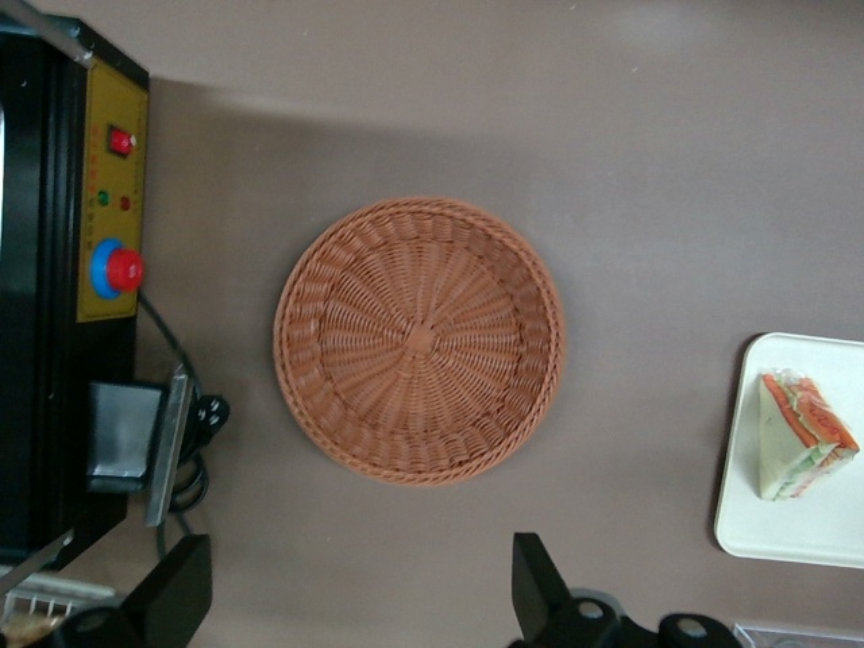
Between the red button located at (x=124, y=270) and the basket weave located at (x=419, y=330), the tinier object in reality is the red button.
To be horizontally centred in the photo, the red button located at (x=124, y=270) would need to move right.
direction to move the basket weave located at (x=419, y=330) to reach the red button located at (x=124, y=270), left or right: left
